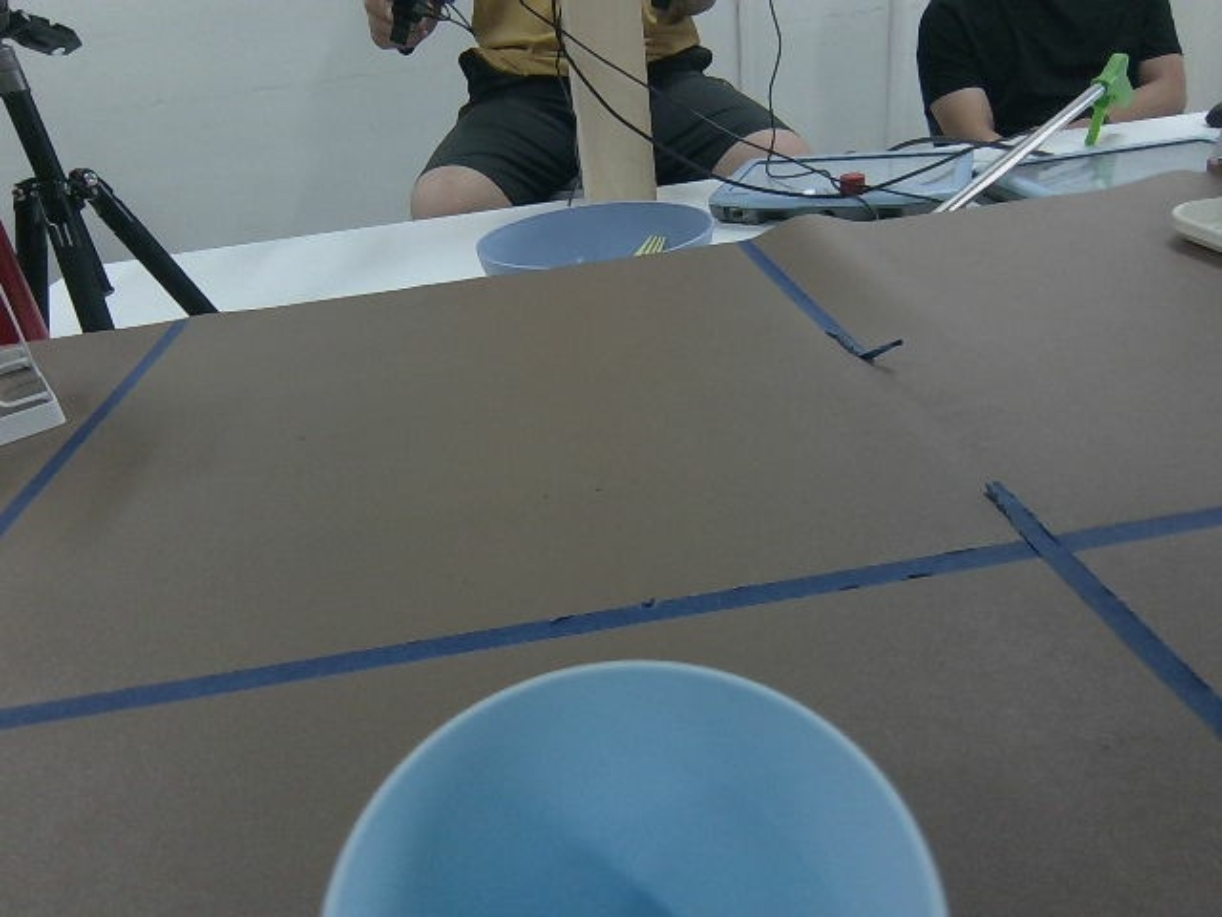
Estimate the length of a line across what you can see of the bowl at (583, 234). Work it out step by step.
Physical size ~ 19.8 cm
Edges: (477, 249), (709, 215)
Size in the image = sqrt((709 - 477)**2 + (249 - 215)**2) = 234 px
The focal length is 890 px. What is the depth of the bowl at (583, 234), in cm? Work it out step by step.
Distance = focal length * physical size / size in the image = 890 * 19.8 / 234 = 75.3 cm
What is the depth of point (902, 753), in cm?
23.1
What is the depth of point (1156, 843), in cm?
20.0
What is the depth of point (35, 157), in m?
0.697
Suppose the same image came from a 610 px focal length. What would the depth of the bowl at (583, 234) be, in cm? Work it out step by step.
Distance = focal length * physical size / size in the image = 610 * 19.8 / 234 = 51.6 cm
